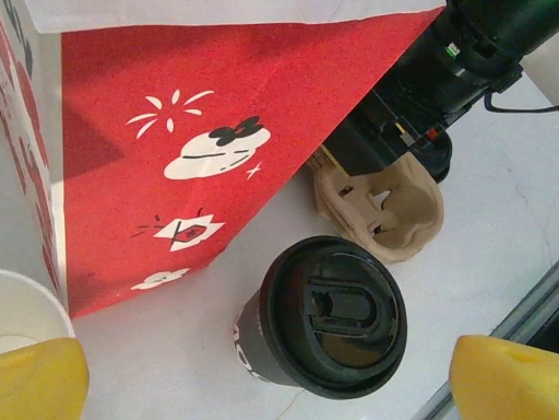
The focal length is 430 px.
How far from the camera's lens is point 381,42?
12.6 centimetres

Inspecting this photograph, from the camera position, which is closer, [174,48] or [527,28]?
[174,48]

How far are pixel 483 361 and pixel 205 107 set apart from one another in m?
0.088

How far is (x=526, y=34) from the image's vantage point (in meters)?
0.216

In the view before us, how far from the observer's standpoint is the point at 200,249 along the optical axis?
253 millimetres

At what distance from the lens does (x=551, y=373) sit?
0.074 meters

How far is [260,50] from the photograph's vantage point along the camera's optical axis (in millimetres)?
103

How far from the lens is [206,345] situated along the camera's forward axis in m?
0.313

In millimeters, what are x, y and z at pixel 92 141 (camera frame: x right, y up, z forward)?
(-47, 17, 105)

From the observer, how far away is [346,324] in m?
0.224

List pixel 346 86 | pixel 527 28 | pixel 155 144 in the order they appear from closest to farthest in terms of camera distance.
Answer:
pixel 155 144 < pixel 346 86 < pixel 527 28

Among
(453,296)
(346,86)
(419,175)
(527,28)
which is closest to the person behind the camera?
(346,86)

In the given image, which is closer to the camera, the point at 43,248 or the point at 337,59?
the point at 337,59

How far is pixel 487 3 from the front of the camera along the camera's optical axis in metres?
0.216

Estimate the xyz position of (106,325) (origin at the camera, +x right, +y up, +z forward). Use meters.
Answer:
(-0.119, -0.079, 0.292)

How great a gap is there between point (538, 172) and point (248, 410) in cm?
46.6

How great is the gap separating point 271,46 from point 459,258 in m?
0.393

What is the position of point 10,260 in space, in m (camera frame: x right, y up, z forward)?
(-0.184, -0.035, 0.285)

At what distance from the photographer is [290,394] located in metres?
0.322

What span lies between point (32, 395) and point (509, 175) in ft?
1.834

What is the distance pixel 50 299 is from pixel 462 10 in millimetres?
250

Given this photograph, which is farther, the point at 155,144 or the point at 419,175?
the point at 419,175
